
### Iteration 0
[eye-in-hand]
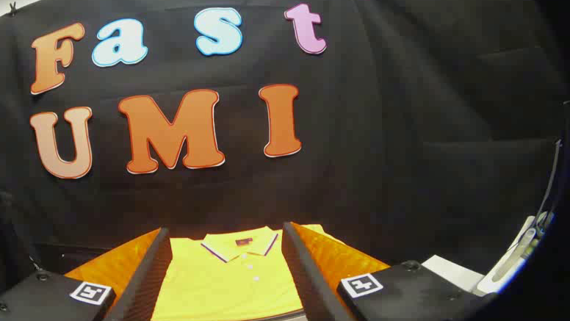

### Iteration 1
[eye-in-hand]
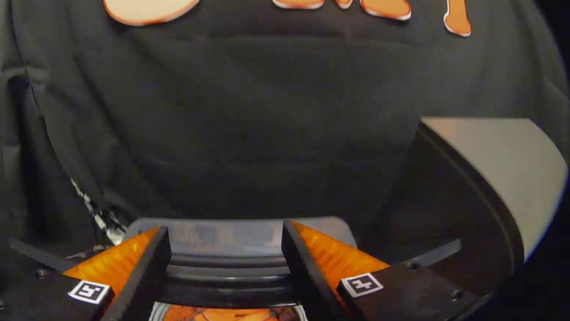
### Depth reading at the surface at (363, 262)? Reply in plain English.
Estimated at 0.106m.

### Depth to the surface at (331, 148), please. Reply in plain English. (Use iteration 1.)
Looks like 0.667m.

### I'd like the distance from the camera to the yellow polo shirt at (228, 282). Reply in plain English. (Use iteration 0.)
Its depth is about 0.396m.

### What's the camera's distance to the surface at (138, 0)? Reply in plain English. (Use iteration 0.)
Somewhere near 0.664m.

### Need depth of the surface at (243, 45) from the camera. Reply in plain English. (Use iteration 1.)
Looks like 0.470m.

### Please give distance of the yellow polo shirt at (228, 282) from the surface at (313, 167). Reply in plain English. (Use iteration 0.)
It's about 0.743m.

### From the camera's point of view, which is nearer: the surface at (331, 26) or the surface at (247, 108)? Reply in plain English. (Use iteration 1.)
It's the surface at (331, 26).

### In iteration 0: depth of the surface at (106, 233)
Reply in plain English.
I'd estimate 0.754m.

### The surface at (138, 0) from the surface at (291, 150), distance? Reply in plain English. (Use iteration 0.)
Straight line: 1.023m.

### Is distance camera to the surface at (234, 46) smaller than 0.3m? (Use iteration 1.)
No.

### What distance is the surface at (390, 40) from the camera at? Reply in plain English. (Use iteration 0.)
It's roughly 1.058m from the lens.

